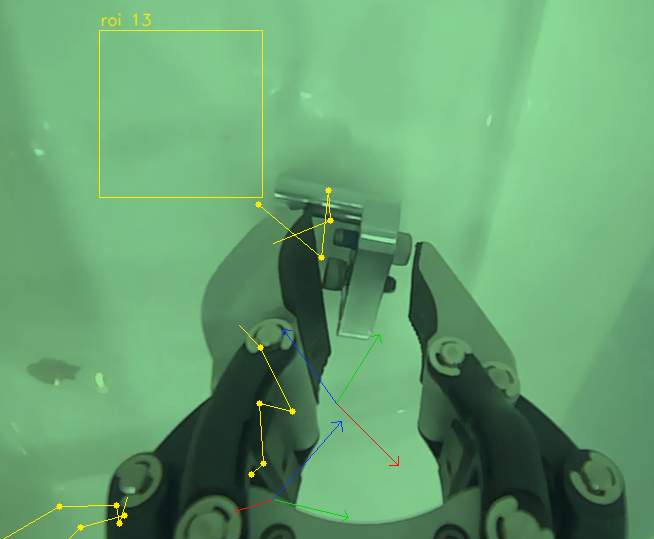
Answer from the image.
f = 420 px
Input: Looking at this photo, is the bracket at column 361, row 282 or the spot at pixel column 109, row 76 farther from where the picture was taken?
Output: the bracket at column 361, row 282
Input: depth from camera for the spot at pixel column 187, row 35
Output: 0.095 meters
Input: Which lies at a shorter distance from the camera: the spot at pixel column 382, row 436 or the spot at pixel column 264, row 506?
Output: the spot at pixel column 264, row 506
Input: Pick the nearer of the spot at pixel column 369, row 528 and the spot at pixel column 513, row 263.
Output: the spot at pixel column 369, row 528
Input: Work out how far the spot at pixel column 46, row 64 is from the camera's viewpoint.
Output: 0.092 meters
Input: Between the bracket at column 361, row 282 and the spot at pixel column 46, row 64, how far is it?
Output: 0.097 meters
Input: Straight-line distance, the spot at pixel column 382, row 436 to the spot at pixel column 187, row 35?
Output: 0.199 meters
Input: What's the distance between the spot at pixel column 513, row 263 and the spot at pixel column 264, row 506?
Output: 0.136 meters
